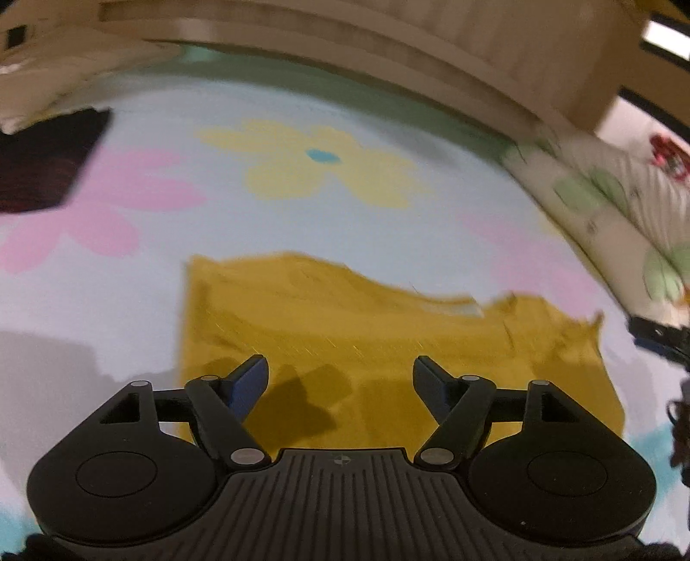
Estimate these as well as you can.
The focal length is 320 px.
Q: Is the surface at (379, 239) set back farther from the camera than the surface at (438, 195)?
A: no
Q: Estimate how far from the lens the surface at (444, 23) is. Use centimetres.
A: Close to 67.0 cm.
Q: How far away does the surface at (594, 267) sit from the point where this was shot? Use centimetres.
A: 49.7 cm or so.
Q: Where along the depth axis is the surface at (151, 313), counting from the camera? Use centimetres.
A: The surface at (151, 313) sits about 18.7 cm away.
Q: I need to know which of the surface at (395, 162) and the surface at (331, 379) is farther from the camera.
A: I think the surface at (395, 162).
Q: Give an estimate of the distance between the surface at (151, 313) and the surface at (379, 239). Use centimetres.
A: About 22.2 cm apart.
